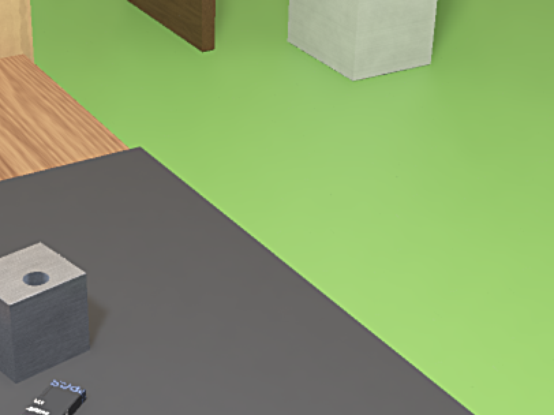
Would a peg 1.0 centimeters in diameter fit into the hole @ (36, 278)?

yep

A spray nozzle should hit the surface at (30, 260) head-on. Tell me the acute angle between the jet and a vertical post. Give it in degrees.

0

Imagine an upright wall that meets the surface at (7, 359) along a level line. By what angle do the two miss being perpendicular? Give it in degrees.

90

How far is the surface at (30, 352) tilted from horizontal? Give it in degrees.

90

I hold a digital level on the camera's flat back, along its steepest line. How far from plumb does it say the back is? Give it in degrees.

28

